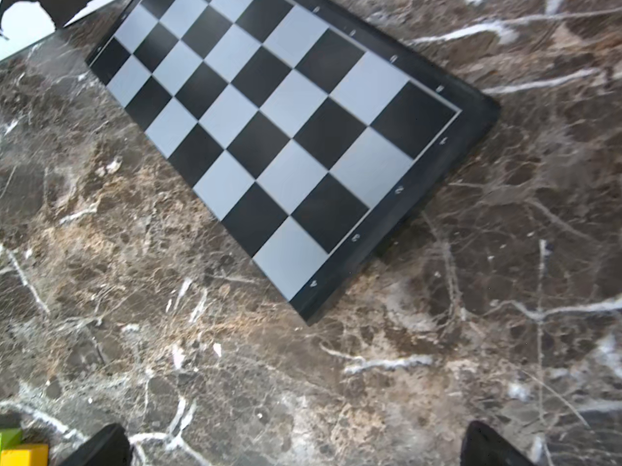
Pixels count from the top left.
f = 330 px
Straight-line distance, the spot at (213,343) to the spot at (272,149) in inches? Answer: 4.9 in.
I want to know how far the spot at (436,199) is from the camera. [inches] Answer: 7.9 in.
Give me the depth of the spot at (213,343). [inches] Answer: 8.4 in.
How far does the spot at (448,420) lie from the point of view of this shot in inches? Answer: 6.7 in.
what is distance between the spot at (403,458) and the spot at (436,199)
[inches] Answer: 5.3 in.
For this image, determine the depth of the spot at (337,205). [inches] Answer: 7.2 in.
